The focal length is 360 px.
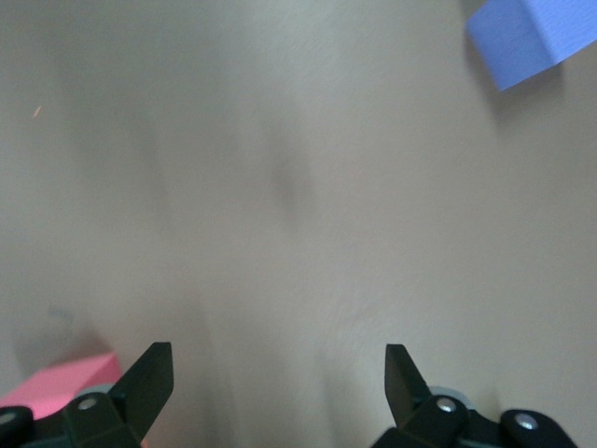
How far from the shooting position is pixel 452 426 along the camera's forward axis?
0.095 meters

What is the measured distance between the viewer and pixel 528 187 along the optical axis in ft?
0.952

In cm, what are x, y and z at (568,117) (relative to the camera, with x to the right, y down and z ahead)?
(21.5, -8.9, 28.8)

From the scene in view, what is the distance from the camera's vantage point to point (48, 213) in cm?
26.9

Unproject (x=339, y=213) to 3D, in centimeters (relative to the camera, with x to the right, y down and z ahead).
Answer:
(2.9, -1.1, 28.2)

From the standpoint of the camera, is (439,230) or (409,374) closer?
(409,374)

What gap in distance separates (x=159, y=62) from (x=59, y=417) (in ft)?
0.797

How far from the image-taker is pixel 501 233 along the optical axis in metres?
0.292

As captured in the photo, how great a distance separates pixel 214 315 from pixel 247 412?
0.084 metres

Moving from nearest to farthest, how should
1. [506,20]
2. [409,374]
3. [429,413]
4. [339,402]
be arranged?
1. [429,413]
2. [409,374]
3. [506,20]
4. [339,402]

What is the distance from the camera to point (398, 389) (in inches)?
5.02

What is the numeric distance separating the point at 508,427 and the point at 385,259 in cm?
19.6

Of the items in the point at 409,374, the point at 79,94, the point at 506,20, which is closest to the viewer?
the point at 409,374

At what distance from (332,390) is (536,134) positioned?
0.866 ft

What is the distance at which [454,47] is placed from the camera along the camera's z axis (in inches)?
10.96

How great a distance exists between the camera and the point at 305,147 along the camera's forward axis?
277 millimetres

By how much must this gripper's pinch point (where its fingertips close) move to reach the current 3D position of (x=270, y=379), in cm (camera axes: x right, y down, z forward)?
(-1.5, 5.9, 12.5)

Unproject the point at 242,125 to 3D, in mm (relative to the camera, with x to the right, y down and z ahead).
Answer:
(-44, -77, 273)

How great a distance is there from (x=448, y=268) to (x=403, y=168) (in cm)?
8.9

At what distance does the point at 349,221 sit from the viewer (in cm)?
28.3

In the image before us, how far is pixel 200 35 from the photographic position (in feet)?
0.872

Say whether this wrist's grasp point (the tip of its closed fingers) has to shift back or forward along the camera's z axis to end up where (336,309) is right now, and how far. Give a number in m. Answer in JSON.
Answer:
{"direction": "forward", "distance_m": 0.124}

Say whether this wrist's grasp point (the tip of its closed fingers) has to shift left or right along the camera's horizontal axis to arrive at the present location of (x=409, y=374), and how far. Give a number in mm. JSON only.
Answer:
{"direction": "right", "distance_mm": 47}

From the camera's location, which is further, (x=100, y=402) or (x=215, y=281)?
(x=215, y=281)

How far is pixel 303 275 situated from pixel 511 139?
0.198 meters

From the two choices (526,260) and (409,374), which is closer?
(409,374)

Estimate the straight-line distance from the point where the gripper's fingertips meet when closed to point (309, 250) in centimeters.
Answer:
12.8
